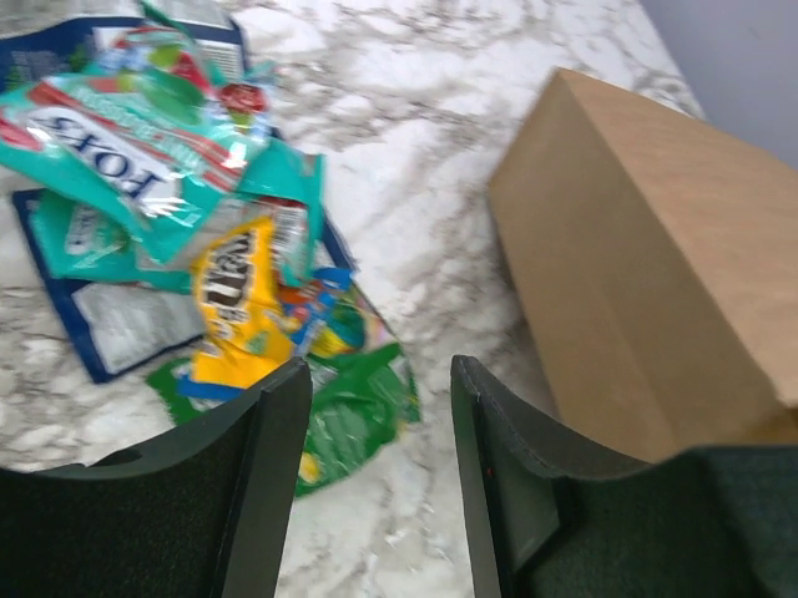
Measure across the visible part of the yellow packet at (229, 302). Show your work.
Real size ≈ 4.3 cm
Edge pixels: (197, 302), (278, 303)
Apparent size = √((278 - 197)² + (303 - 302)²) = 81 px
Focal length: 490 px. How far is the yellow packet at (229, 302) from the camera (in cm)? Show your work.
Distance from the camera = focal length · real size / apparent size = 490 · 4.3 / 81 = 26.0 cm
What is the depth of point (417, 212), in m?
0.43
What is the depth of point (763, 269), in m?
0.25
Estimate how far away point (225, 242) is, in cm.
30.3
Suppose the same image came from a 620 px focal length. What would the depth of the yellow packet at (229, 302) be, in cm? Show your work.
Distance from the camera = focal length · real size / apparent size = 620 · 4.3 / 81 = 32.9 cm
